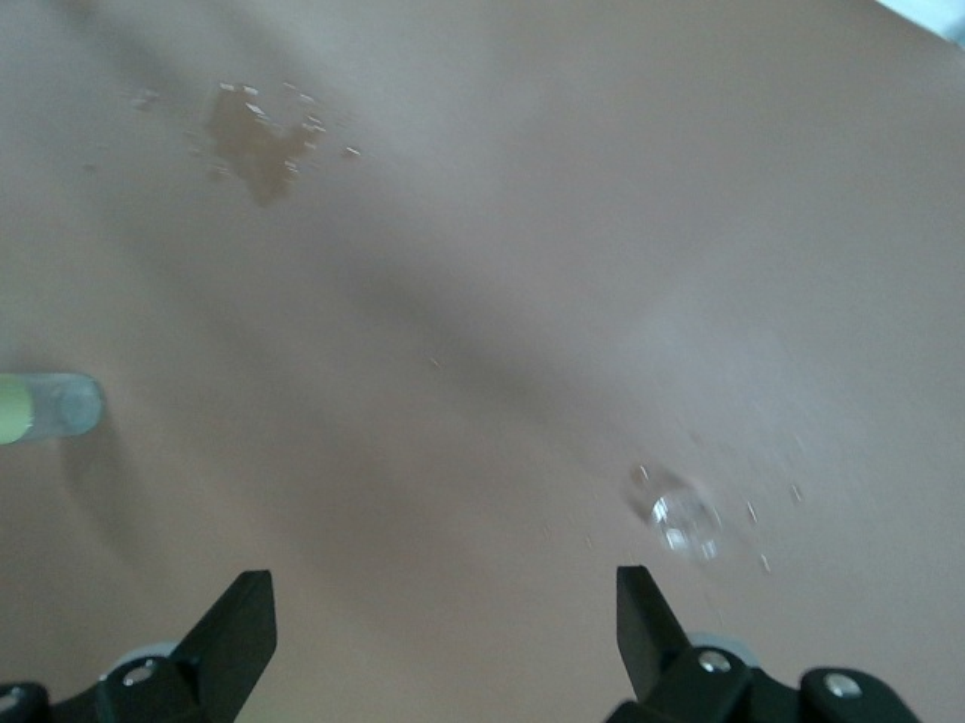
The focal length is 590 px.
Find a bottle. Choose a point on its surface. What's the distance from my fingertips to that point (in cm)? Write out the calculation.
Where the fingertips would meet: at (447, 576), depth ≈ 16.4 cm
Bottle: at (41, 405), depth ≈ 60.5 cm
Forward = object depth − fingertip depth = 60.5 − 16.4 = 44.1 cm
Right of the fingertips ≈ -45.5 cm
Down from the fingertips ≈ -1.6 cm
Distance = √(forward² + right² + down²) = √(44.1² + (-45.5)² + (-1.6)²) = 63.4 cm
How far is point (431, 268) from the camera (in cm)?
57.2
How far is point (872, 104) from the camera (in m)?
0.475
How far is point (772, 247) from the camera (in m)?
0.494
